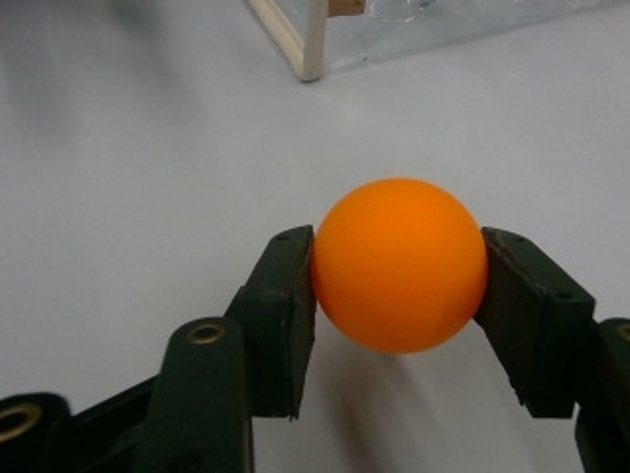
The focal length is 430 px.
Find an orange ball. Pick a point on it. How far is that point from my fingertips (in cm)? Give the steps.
Where the fingertips would meet: pixel (395, 260), depth ≈ 11.2 cm
Orange ball: pixel (398, 263), depth ≈ 7.1 cm
Ahead = object depth − fingertip depth = 7.1 − 11.2 = -4.1 cm
Right of the fingertips ≈ -0.3 cm
Down from the fingertips ≈ -0.2 cm
Distance = √(ahead² + right² + down²) = √((-4.1)² + (-0.3)² + (-0.2)²) = 4.1 cm
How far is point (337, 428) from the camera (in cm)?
12.0
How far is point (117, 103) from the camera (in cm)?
17.5
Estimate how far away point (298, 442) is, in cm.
11.8
